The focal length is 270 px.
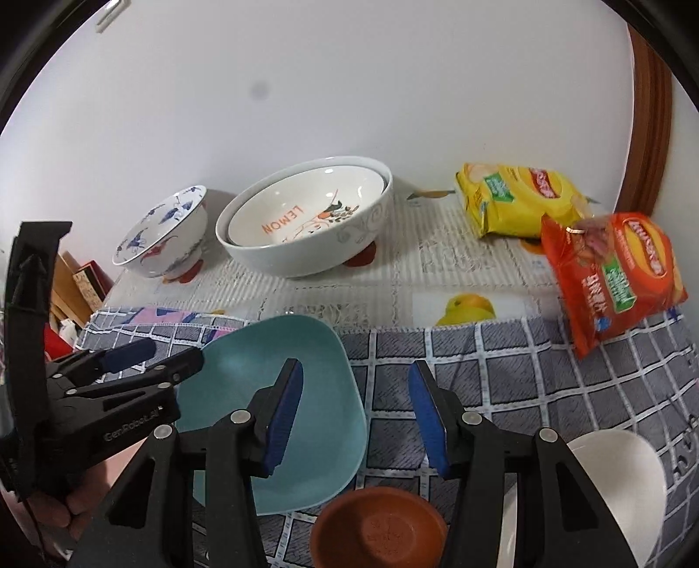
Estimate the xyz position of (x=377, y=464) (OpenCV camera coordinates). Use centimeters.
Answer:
(1.4, 10.4, 14.4)

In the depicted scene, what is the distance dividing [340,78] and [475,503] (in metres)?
0.382

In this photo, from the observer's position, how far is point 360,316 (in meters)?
0.218

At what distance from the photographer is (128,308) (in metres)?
0.309

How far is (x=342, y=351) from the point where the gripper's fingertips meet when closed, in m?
0.045

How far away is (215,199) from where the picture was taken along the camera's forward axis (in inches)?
15.11

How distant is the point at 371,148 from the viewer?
1.048ft

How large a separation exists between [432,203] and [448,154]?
0.078 meters

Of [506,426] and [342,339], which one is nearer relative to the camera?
[506,426]

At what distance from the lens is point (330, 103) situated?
0.276 m

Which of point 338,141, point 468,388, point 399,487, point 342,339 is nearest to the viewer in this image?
point 399,487

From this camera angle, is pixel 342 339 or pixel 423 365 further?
pixel 342 339

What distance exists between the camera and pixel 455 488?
12.4 cm

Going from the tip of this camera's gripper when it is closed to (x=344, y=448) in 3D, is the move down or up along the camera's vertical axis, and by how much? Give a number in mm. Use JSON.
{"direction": "down", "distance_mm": 58}

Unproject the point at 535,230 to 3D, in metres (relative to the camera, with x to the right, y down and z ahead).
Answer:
(0.188, -0.070, 0.229)

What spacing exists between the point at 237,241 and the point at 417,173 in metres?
0.251

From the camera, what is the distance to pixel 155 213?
13.87 inches

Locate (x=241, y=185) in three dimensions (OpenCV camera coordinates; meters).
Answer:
(-0.178, -0.175, 0.369)

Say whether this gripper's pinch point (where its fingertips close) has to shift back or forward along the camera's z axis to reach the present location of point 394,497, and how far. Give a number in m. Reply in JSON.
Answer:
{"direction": "back", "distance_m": 0.020}

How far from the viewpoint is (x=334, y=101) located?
0.899 feet

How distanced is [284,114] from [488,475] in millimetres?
394

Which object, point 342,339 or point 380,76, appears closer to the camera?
point 342,339

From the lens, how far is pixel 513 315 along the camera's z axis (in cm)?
18.7

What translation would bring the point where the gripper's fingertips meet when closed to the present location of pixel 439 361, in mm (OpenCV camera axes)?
(58, 8, 50)

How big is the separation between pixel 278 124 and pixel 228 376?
316mm

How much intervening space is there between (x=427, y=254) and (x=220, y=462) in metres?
0.250

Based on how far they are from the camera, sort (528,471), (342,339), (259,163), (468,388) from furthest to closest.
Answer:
(259,163) → (342,339) → (468,388) → (528,471)
